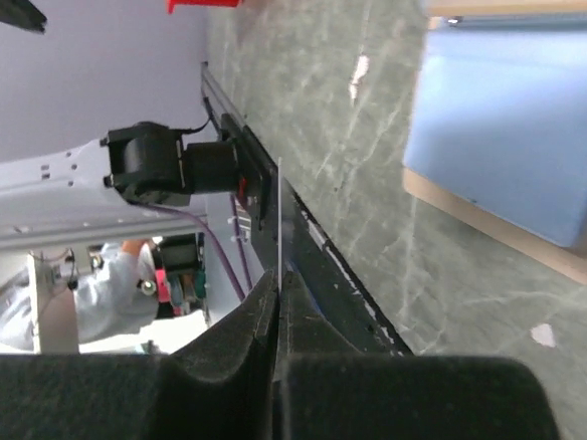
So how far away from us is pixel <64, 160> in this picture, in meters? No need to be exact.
Roughly 0.47 m

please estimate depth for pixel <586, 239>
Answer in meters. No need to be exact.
Roughly 0.13 m

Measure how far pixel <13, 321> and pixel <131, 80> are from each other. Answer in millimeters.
Roughly 1134 mm

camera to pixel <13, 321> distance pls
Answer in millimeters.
Roughly 1444 mm

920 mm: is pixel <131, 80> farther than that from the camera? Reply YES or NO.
NO

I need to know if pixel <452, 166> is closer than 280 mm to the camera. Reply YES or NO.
YES

